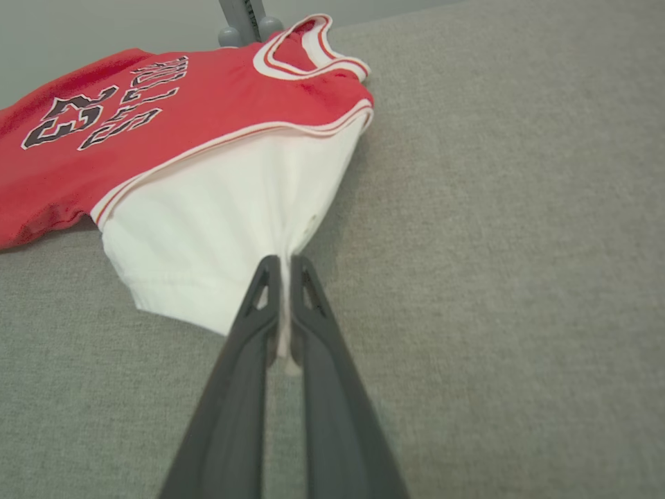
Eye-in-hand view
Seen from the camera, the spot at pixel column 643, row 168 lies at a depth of 18.4 centimeters.
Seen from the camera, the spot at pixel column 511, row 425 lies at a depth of 13.9 centimeters.
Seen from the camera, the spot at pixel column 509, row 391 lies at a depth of 14.5 centimeters.
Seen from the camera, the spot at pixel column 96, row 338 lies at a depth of 17.1 centimeters.
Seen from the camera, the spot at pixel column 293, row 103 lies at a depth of 21.1 centimeters.
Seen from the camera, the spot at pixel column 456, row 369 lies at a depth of 14.9 centimeters.
